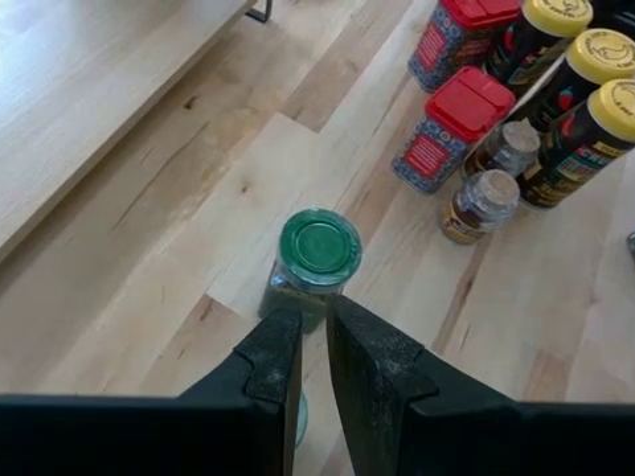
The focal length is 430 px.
Prompt: To make the centring error on the small cork jar @ x=479, y=210 worse, should the camera be rotated left or right?
Response: Left

Prompt: Which direction, left or right, is a sideways-moving arm going if it passes over the green-lidded jar @ x=320, y=249 before the small cork jar @ x=479, y=210?
Response: Right

Prompt: Tapping the red paprika tin @ x=467, y=106 on its right edge sends it which way, toward the centre or away from the centre of the image?
Response: Toward the centre

